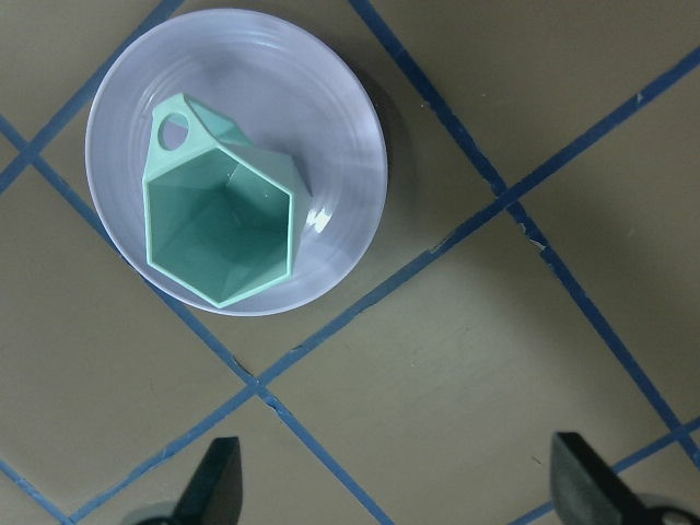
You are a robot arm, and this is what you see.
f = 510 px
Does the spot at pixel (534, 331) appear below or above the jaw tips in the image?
Above.
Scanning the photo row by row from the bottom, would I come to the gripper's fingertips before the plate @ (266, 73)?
Yes.
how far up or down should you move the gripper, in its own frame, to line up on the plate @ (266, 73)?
Up: 16.2 cm.
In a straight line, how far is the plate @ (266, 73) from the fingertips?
About 26.0 cm.
